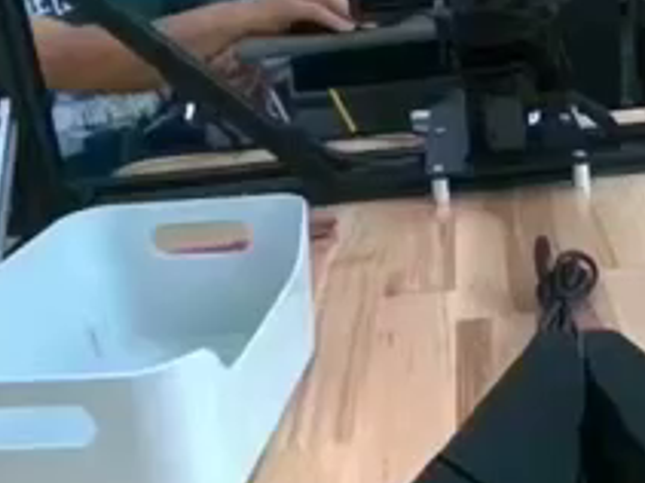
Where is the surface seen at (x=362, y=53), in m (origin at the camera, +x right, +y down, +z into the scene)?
(0.048, -0.211, 1.103)

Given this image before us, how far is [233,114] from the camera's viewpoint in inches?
29.89

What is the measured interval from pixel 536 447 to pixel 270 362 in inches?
15.74

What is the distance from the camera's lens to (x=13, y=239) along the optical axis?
795 millimetres

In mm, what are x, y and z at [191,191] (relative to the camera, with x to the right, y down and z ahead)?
(-100, -41, 811)

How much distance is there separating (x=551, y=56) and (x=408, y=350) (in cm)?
30.4

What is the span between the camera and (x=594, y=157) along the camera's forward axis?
733 millimetres

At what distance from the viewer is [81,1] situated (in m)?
0.738

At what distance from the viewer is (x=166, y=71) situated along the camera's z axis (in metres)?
0.753

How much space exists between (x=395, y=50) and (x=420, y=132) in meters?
0.256

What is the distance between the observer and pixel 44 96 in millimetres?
779

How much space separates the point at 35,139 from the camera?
781 millimetres

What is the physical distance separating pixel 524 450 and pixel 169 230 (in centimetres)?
52.4

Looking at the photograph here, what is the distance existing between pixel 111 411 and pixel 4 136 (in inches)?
16.76

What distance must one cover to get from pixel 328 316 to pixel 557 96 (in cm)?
29.8

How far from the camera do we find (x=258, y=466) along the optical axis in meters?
0.461

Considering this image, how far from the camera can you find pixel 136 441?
400 millimetres

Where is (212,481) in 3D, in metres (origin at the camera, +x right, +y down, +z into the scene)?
(-0.042, 0.097, 0.418)
